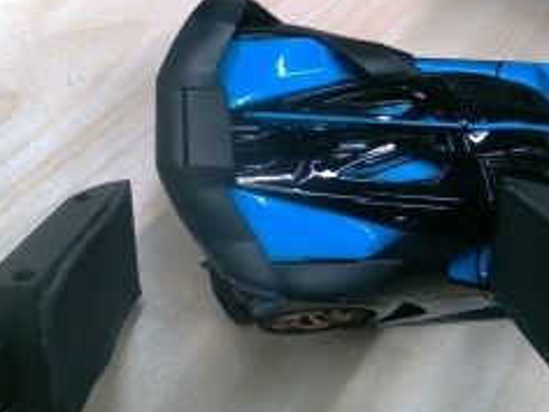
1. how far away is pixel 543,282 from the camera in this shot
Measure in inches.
3.1
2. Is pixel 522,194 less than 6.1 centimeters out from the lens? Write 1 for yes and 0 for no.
0
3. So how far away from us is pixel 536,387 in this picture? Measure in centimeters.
12.3
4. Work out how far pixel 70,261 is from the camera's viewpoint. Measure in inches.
2.7
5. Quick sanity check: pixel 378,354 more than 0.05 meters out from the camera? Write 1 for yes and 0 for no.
1
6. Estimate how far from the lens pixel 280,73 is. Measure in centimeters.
9.2
